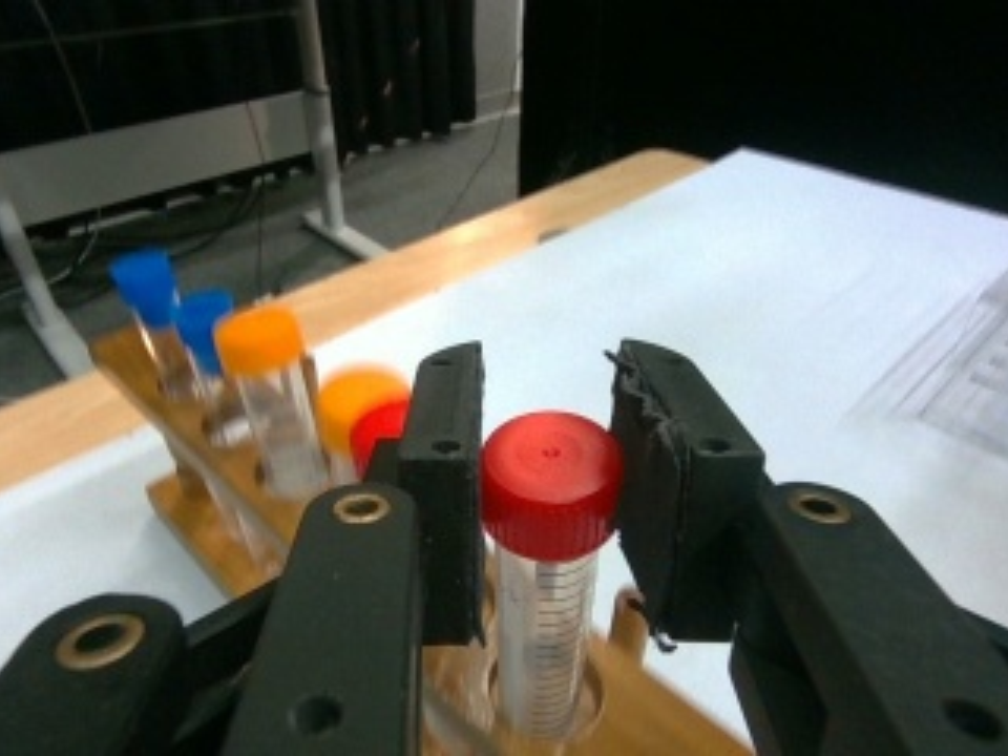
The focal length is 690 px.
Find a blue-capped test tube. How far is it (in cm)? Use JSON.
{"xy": [140, 269], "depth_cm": 20.2}
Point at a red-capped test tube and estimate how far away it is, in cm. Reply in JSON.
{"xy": [552, 464], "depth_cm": 9.4}
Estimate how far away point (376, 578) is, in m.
0.061
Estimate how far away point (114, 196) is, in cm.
154.2
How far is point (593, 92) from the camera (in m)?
1.496
